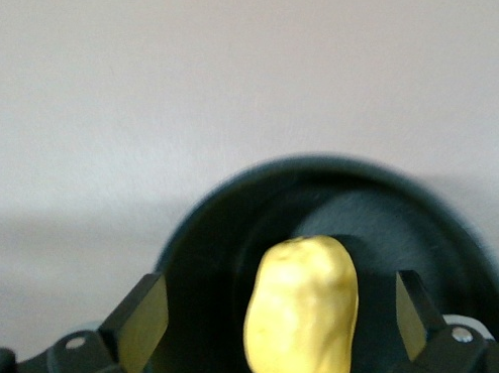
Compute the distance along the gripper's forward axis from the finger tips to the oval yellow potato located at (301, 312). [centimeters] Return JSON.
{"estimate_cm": 2.0}
